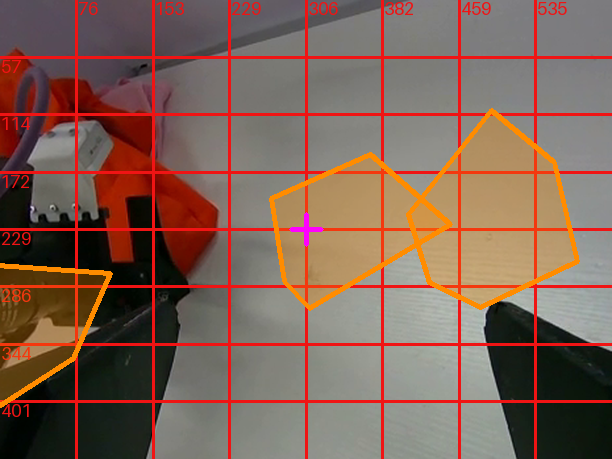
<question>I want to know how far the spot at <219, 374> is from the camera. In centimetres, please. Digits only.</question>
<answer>43</answer>
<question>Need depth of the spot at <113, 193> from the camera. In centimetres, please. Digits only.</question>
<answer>54</answer>
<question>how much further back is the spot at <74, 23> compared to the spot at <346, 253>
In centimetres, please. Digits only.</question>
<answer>37</answer>
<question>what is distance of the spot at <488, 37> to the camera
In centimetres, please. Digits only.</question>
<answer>38</answer>
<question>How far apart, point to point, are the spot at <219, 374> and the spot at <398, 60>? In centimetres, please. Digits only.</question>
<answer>30</answer>
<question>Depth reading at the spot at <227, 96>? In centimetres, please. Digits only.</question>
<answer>59</answer>
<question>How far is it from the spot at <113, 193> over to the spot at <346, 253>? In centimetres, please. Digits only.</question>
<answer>28</answer>
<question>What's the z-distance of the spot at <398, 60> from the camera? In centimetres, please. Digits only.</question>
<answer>43</answer>
